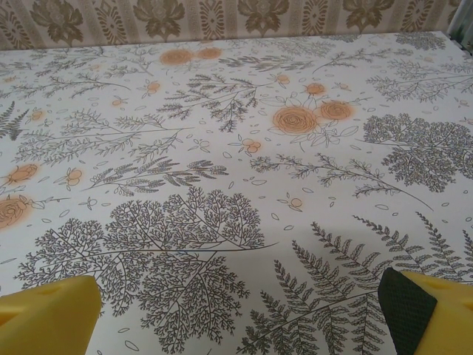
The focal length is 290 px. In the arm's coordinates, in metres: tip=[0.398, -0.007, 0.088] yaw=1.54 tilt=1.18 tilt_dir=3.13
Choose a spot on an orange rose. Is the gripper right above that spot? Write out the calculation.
Orange rose: at (291, 120)
Going straight down, the gripper lands at: (247, 343)
Offset right in the picture: about 0.046 m
Offset up in the picture: about 0.182 m
Picture right, in the arm's axes = (cos(yaw), sin(yaw)) = (cos(1.54), sin(1.54)) = (0.031, 1.000)
Picture up, in the arm's axes = (-sin(yaw), cos(yaw)) = (-1.000, 0.031)
Move = offset right * picture right + offset up * picture up = 0.046 * (0.031, 1.000) + 0.182 * (-1.000, 0.031) = (-0.181, 0.052) m
Goal = tip + move = (0.398, -0.007) + (-0.181, 0.052) = (0.217, 0.045) m
Distance to move = sqrt((-0.181)^2 + 0.052^2) = 0.188 m
Lined up (within 0.02 m)? 0.188 >= 0.02, so no
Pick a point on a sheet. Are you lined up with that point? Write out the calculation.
Sheet: at (237, 186)
Going straight down, the gripper lands at: (247, 343)
Offset right in the picture: about -0.004 m
Offset up in the picture: about 0.105 m
Picture right, in the arm's axes = (cos(yaw), sin(yaw)) = (cos(1.54), sin(1.54)) = (0.031, 1.000)
Picture up, in the arm's axes = (-sin(yaw), cos(yaw)) = (-1.000, 0.031)
Move = offset right * picture right + offset up * picture up = -0.004 * (0.031, 1.000) + 0.105 * (-1.000, 0.031) = (-0.105, -0.001) m
Goal = tip + move = (0.398, -0.007) + (-0.105, -0.001) = (0.293, -0.008) m
Distance to move = sqrt((-0.105)^2 + (-0.001)^2) = 0.105 m
Lined up (within 0.02 m)? 0.105 >= 0.02, so no
